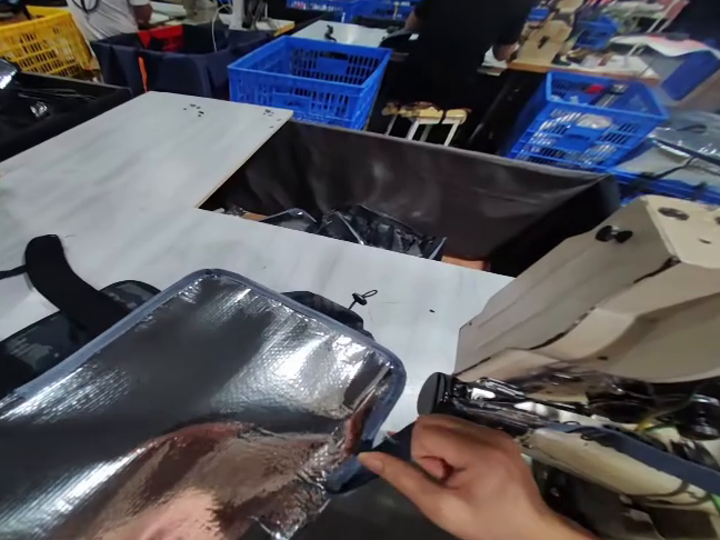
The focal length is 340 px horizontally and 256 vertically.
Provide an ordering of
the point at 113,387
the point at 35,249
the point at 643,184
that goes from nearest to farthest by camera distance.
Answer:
the point at 113,387 → the point at 35,249 → the point at 643,184

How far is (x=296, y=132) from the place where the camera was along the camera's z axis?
1.330m

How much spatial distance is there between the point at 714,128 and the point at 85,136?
2898mm

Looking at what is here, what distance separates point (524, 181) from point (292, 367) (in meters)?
1.418

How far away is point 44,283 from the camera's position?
48.9 centimetres

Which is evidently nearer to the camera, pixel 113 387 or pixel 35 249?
pixel 113 387

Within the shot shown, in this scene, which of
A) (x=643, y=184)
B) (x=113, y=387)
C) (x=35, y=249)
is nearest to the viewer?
(x=113, y=387)

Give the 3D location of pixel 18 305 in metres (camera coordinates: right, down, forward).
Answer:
(-0.555, 0.070, 0.442)

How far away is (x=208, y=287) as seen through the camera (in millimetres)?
322

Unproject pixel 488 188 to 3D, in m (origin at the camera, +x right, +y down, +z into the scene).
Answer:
(0.435, -0.380, 1.487)

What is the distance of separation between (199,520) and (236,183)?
1.659 metres

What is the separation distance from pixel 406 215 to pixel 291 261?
1.036 meters

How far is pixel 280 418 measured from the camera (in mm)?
250

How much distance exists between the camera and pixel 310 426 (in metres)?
0.259

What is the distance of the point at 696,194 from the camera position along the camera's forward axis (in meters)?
2.261

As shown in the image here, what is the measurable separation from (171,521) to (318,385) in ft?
0.559

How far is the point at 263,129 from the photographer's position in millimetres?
1204

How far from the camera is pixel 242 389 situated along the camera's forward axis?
0.250 m

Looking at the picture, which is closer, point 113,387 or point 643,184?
point 113,387

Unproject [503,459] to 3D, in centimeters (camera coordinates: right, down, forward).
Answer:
(9.4, 17.2, 24.4)

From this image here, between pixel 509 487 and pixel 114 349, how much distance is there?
1.068 feet

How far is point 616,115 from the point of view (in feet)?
6.593
